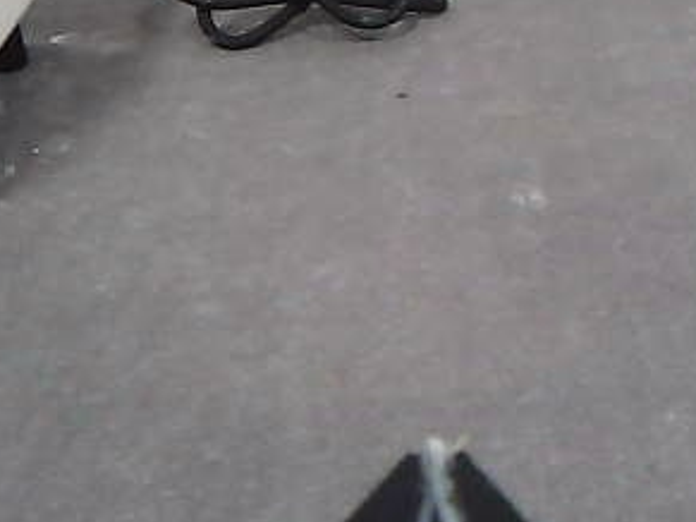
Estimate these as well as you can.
Who's farther from the camera here, the point at (x=104, y=295) or the point at (x=484, y=506)?

Probably the point at (x=104, y=295).

Who's farther from the camera here, the point at (x=599, y=429) or the point at (x=410, y=156)?

Probably the point at (x=410, y=156).

Who's farther from the camera here, the point at (x=522, y=278) or the point at (x=515, y=477)?

Probably the point at (x=522, y=278).

